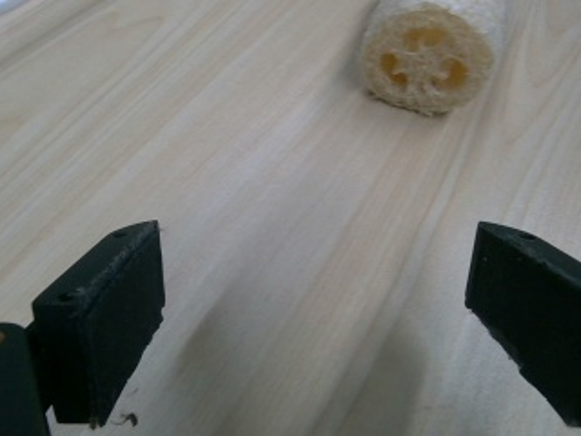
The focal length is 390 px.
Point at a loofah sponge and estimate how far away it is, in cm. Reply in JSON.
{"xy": [433, 40], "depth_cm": 13.2}
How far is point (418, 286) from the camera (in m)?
0.126
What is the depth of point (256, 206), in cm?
14.0
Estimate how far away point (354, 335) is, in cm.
11.8
